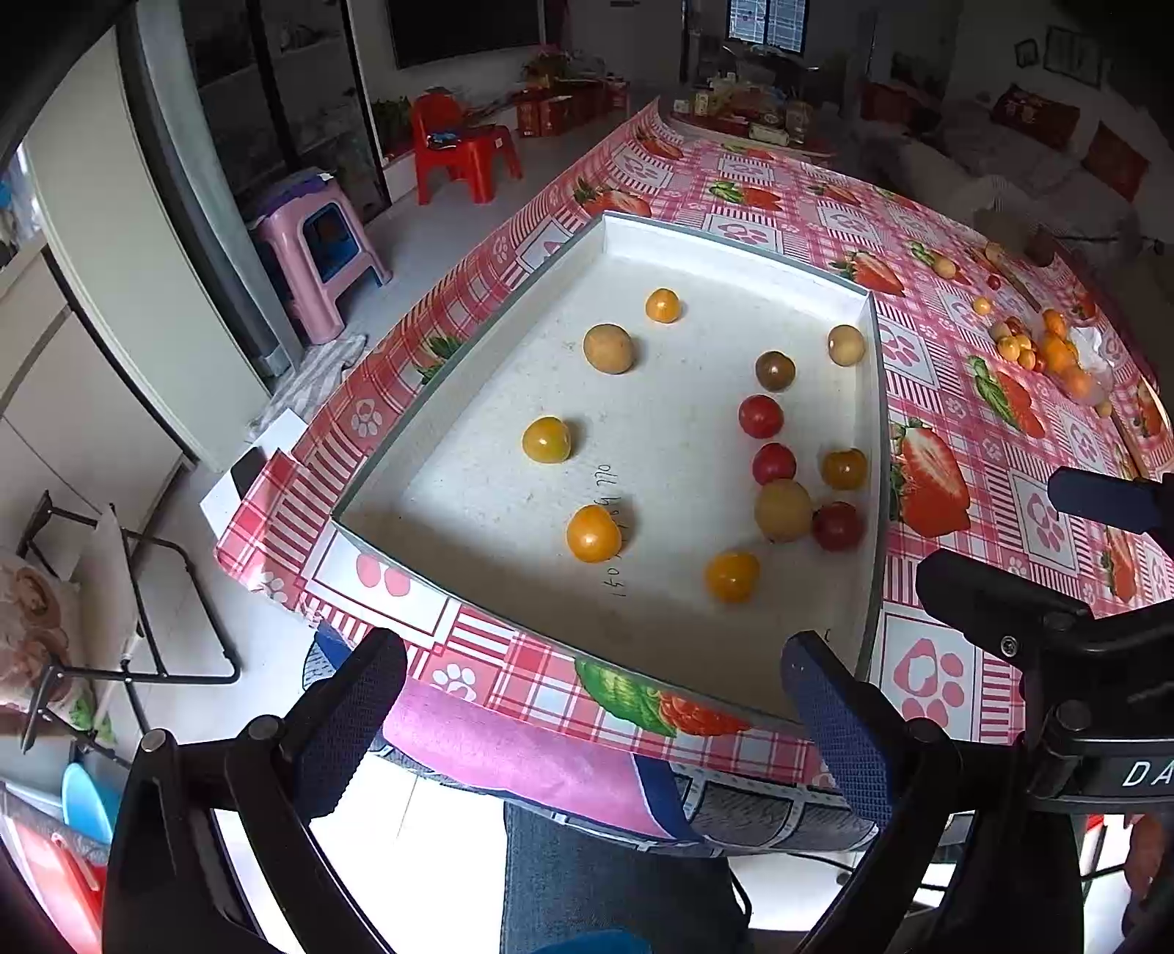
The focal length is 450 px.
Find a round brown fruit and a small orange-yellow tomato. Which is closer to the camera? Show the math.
Round brown fruit: at (605, 346), depth ~ 22.2 cm
Small orange-yellow tomato: at (593, 534), depth ~ 17.1 cm
Comparison: 17.1 < 22.2
Answer: small orange-yellow tomato
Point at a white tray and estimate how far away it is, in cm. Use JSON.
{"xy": [450, 501], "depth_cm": 20.0}
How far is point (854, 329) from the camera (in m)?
0.240
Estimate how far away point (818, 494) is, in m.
0.202
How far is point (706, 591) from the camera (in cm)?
17.8
